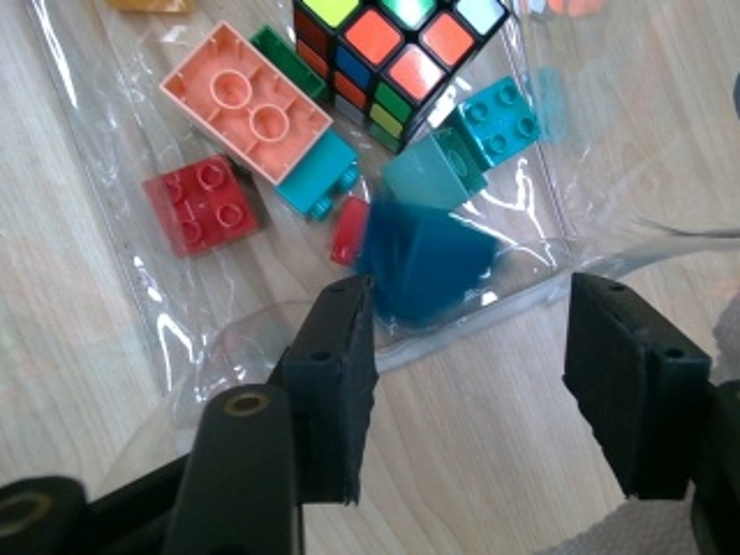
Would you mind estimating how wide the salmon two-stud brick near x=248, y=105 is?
Approximately 31mm.

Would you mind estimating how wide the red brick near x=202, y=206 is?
Approximately 33mm.

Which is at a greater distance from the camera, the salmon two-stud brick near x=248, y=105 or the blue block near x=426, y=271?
The blue block.

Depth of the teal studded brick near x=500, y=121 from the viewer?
Approximately 225mm.

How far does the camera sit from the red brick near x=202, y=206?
Approximately 193mm.

